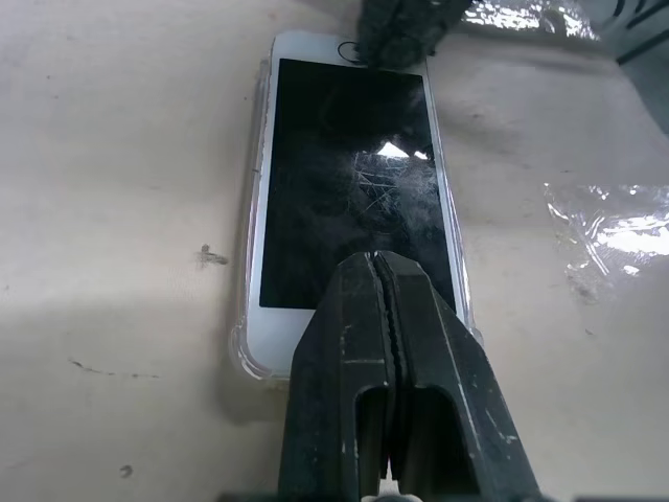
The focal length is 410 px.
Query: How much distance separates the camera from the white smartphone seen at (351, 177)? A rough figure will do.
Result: about 12 cm
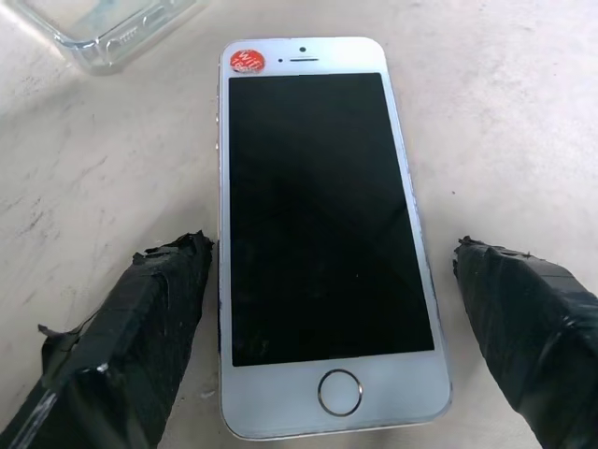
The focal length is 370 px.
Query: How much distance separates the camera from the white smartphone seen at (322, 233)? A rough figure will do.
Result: about 10 cm
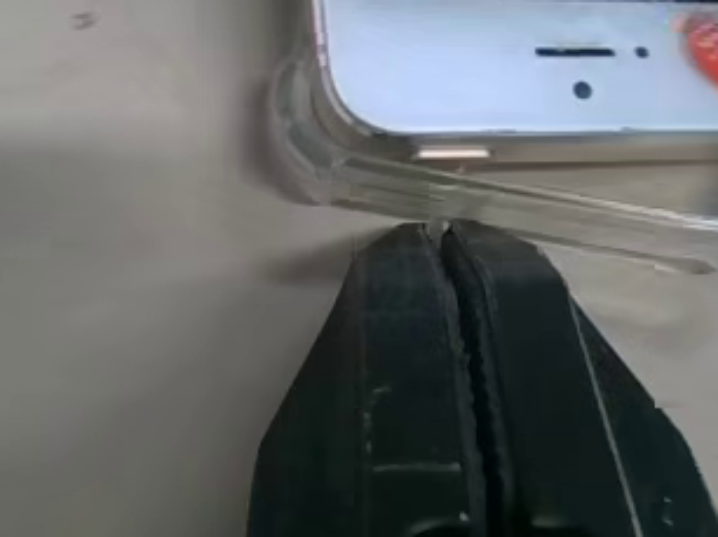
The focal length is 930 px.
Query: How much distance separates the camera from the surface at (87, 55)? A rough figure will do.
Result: about 10 cm
